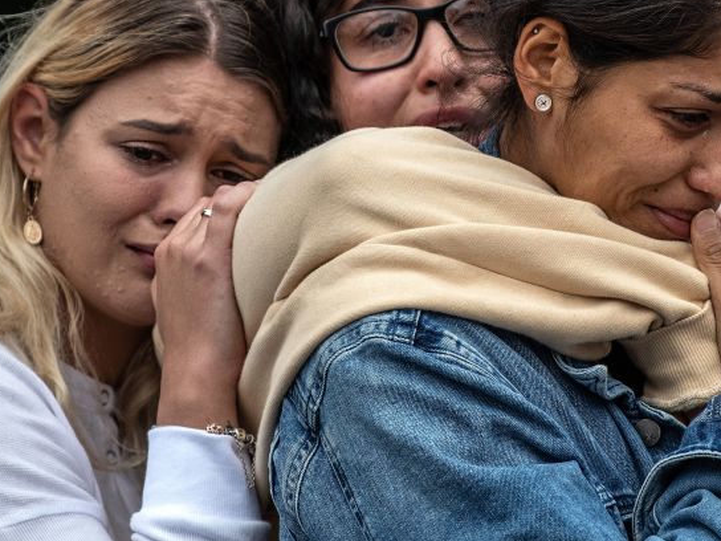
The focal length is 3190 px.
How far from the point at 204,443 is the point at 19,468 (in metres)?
0.30

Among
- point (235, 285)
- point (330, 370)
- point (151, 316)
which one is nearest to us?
point (330, 370)

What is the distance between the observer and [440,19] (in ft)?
16.4

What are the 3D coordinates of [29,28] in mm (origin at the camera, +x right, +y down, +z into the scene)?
(-553, -404, 5343)

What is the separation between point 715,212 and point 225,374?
69 cm

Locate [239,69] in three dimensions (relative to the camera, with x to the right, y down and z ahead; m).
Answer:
(-0.19, -0.31, 4.94)

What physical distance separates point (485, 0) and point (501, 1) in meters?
0.48

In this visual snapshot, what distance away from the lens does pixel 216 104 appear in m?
4.84

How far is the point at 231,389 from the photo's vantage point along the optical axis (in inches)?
163

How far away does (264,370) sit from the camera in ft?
12.8

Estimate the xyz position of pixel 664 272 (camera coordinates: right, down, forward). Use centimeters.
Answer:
(35, 0, 368)

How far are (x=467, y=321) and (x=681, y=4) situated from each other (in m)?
0.43

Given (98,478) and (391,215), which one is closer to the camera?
(391,215)

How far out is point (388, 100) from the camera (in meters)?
5.00

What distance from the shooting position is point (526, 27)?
3.82 metres

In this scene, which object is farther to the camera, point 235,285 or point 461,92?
point 461,92

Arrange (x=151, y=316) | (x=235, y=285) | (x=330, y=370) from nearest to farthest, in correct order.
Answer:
(x=330, y=370) → (x=235, y=285) → (x=151, y=316)

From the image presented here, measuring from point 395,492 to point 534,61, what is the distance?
73 cm

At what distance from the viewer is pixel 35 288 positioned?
15.6 feet

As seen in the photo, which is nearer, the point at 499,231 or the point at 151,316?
the point at 499,231

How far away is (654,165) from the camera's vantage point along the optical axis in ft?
12.2

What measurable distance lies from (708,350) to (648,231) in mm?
226

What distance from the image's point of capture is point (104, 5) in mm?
4977
